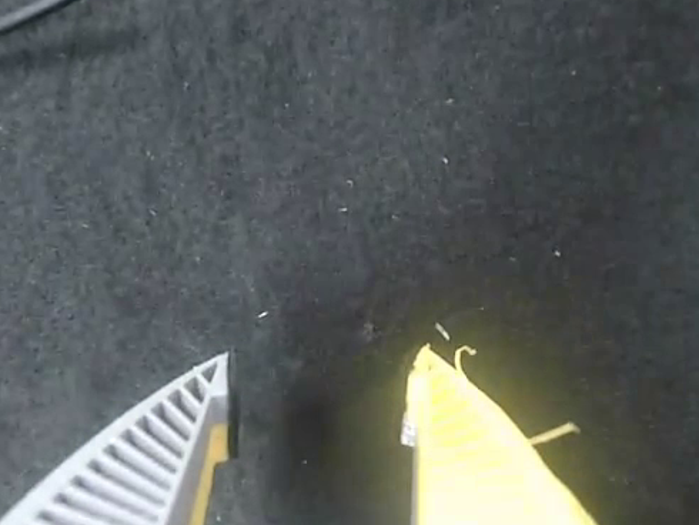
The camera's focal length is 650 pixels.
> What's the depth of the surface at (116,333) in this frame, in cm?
14.3
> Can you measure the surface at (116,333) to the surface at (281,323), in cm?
3.8
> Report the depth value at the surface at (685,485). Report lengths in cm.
14.0
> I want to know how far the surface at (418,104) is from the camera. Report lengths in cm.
14.8
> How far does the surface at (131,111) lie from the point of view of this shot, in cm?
14.7
